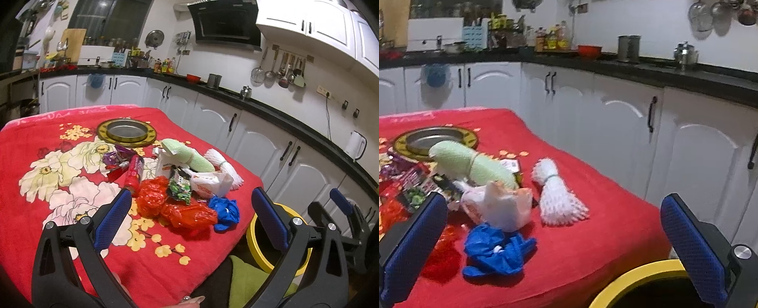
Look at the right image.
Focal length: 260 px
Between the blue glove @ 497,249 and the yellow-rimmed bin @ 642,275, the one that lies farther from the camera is the yellow-rimmed bin.
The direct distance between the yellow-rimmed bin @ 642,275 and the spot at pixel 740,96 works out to 535 mm.
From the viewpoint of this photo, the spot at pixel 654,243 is 355 mm away.
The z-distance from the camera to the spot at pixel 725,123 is 648 mm.
